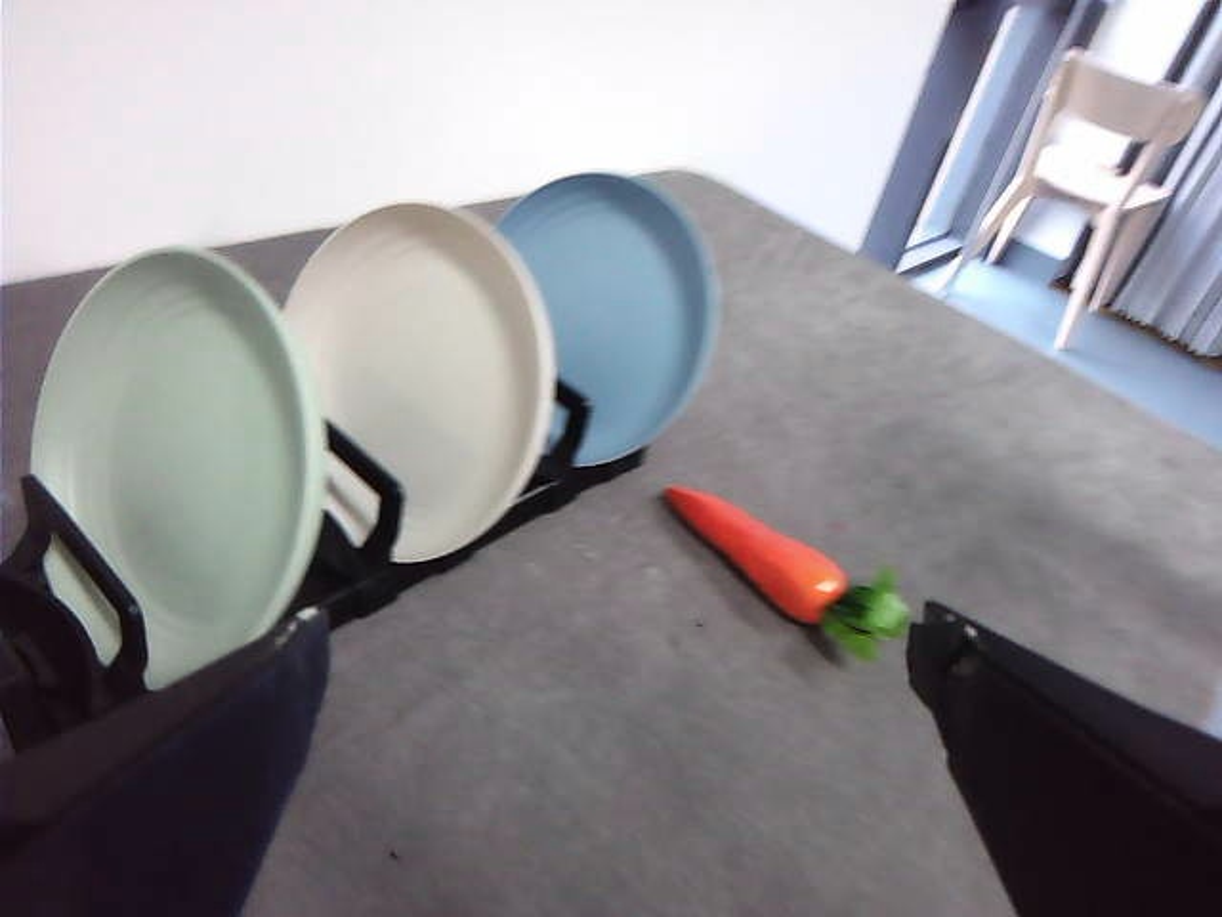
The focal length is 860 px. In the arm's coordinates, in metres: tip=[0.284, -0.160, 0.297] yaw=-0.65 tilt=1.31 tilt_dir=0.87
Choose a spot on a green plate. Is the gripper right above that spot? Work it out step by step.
Green plate: pixel (172, 461)
Where the gripper would land: below the image
Gap right in the image: about -0.191 m
Gap up in the image: about 0.254 m
Image right, in the arm's axes = (cos(yaw), sin(yaw)) = (cos(-0.65), sin(-0.65)) = (0.796, -0.605)
Image up, in the arm's axes = (-sin(yaw), cos(yaw)) = (0.605, 0.796)
Move = gap right * image right + gap up * image up = -0.191 * (0.796, -0.605) + 0.254 * (0.605, 0.796) = (0.002, 0.318) m
Target = tip + move = (0.284, -0.160) + (0.002, 0.318) = (0.286, 0.158) m
Length of the move = sqrt(0.002^2 + 0.318^2) = 0.318 m
Lined up (within 0.02 m)? 0.318 >= 0.02, so no
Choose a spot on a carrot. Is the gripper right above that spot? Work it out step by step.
Carrot: pixel (766, 556)
Where the gripper would land: below the image
Gap right in the image: about 0.138 m
Gap up in the image: about 0.318 m
Image right, in the arm's axes = (cos(yaw), sin(yaw)) = (cos(-0.65), sin(-0.65)) = (0.796, -0.605)
Image up, in the arm's axes = (-sin(yaw), cos(yaw)) = (0.605, 0.796)
Move = gap right * image right + gap up * image up = 0.138 * (0.796, -0.605) + 0.318 * (0.605, 0.796) = (0.302, 0.170) m
Target = tip + move = (0.284, -0.160) + (0.302, 0.170) = (0.586, 0.010) m
Length of the move = sqrt(0.302^2 + 0.170^2) = 0.347 m
Lined up (within 0.02 m)? 0.347 >= 0.02, so no
